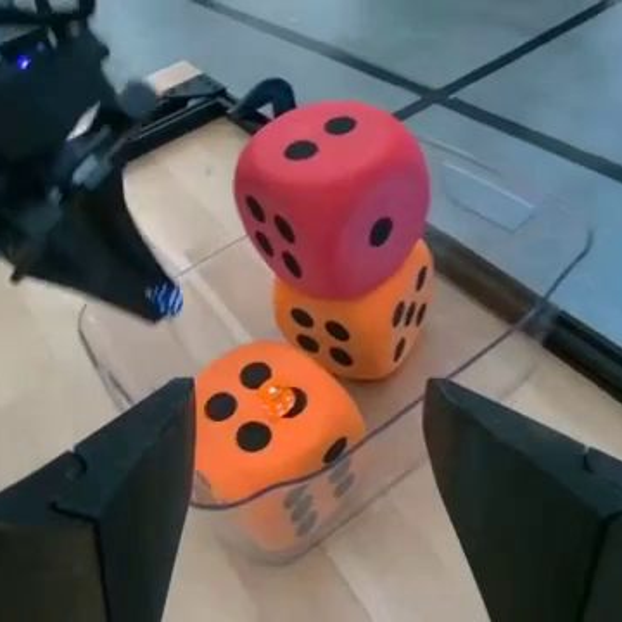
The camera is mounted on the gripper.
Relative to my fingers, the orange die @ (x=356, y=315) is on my right.
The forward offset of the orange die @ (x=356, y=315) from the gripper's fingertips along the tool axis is 0.201 m.
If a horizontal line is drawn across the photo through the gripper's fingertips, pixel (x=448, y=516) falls below it.
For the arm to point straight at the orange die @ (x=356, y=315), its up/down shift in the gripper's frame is 0.059 m down.
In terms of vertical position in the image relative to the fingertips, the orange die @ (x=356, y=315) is further up.
